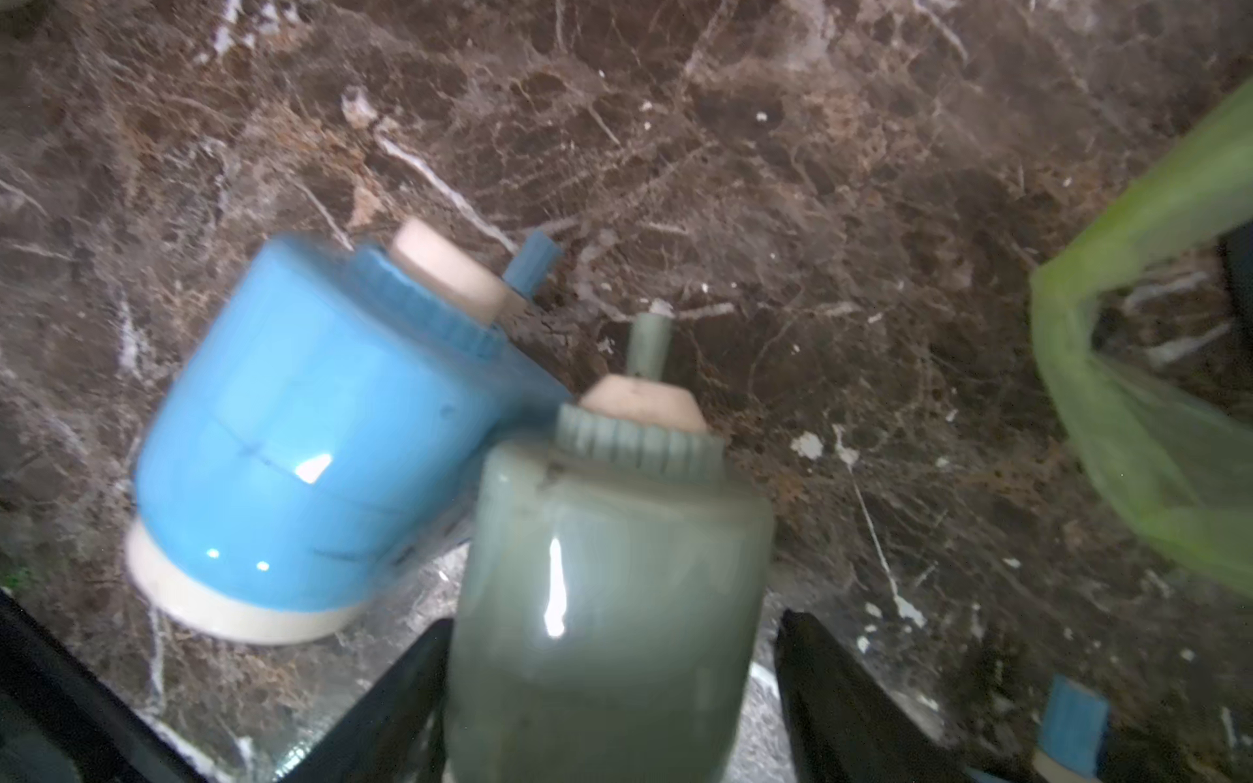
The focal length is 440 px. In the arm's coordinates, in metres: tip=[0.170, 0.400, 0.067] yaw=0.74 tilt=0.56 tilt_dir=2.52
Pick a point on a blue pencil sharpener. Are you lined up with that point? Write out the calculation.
Blue pencil sharpener: at (306, 439)
Spot straight below the gripper: (647, 563)
Offset right in the image ~ -0.049 m
Offset up in the image ~ 0.041 m
Image right, in the arm's axes = (cos(yaw), sin(yaw)) = (cos(0.74), sin(0.74)) = (0.738, 0.674)
Image up, in the arm's axes = (-sin(yaw), cos(yaw)) = (-0.674, 0.738)
Move = offset right * image right + offset up * image up = -0.049 * (0.738, 0.674) + 0.041 * (-0.674, 0.738) = (-0.064, -0.003) m
Target = tip + move = (0.170, 0.400) + (-0.064, -0.003) = (0.106, 0.397) m
Distance to move = sqrt((-0.064)**2 + (-0.003)**2) = 0.064 m
Lined up (within 0.02 m)? 0.064 >= 0.02, so no
